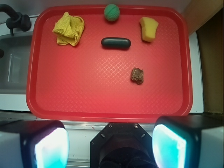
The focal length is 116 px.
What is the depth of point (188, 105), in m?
0.271
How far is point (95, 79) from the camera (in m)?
0.294
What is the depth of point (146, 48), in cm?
29.8
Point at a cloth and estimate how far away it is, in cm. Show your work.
Pixel: (69, 29)
Edge pixels: (62, 44), (73, 16)
Span in pixels = √((73 - 62)² + (44 - 16)²) = 30 px
Real span ≈ 7.7 cm
Distance from the camera = focal length × real span / span in pixels = 116 × 7.7 / 30 = 29.8 cm
